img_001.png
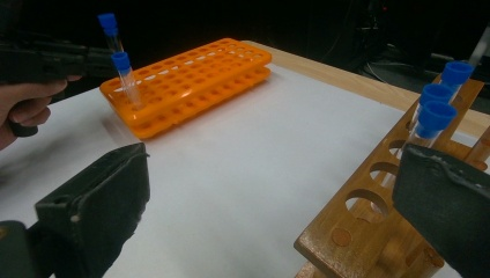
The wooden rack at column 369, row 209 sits 22cm from the camera.
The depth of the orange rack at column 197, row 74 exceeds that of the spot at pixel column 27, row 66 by 13cm.
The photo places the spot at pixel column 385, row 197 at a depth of 14cm.
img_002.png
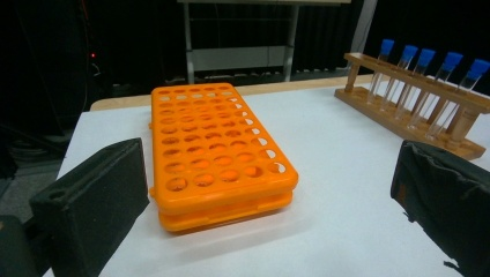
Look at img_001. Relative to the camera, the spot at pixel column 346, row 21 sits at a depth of 136cm.
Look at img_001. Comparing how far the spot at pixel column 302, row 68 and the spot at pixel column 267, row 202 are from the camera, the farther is the spot at pixel column 302, row 68.
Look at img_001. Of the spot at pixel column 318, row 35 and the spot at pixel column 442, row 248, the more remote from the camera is the spot at pixel column 318, row 35.
